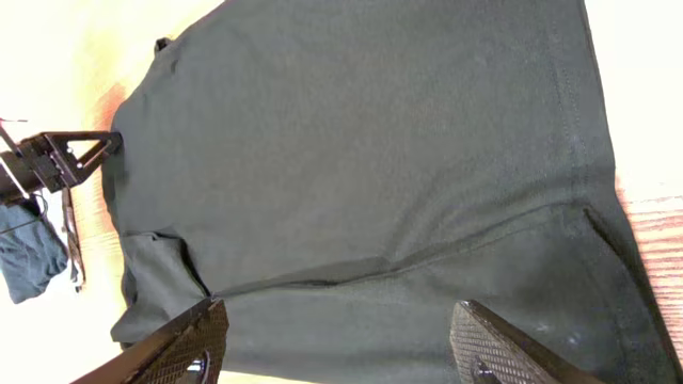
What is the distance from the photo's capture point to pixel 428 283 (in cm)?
24.6

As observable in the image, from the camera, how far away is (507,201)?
0.690 ft

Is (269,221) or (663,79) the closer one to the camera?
(663,79)

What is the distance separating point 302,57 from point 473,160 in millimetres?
168

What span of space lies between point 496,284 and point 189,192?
348 mm

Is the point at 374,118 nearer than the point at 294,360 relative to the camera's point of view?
Yes

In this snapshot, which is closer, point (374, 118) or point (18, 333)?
point (374, 118)

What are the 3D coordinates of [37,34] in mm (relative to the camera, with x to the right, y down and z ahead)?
(-618, -321, 706)

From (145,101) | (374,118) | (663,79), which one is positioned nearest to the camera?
(663,79)

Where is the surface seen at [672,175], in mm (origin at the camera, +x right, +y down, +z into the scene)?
(162, -7, 166)

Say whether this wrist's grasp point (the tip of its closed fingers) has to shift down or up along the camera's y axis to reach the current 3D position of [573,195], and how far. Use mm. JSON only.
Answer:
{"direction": "up", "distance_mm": 32}

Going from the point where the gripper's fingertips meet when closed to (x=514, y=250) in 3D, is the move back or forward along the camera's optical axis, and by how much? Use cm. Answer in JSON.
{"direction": "forward", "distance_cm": 11.5}

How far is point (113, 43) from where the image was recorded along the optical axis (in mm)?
506

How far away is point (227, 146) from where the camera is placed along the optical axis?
36.6 centimetres

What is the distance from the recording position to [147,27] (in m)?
0.444

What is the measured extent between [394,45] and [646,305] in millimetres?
212

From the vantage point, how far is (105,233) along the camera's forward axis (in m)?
0.583

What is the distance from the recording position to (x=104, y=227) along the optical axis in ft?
1.918

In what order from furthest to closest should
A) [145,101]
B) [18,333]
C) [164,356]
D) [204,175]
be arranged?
[18,333] > [145,101] > [204,175] > [164,356]

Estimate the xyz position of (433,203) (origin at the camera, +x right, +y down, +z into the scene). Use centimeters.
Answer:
(6.6, 0.9, 23.9)

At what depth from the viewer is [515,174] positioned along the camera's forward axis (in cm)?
20.6

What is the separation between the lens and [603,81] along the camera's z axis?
0.178m

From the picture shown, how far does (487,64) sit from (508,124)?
3.9 centimetres

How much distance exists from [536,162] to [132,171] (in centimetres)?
51.5

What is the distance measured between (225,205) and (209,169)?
0.047m

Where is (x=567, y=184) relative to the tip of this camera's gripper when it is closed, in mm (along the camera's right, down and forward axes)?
(128, -39, 97)

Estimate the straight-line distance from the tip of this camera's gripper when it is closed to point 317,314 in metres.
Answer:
0.229
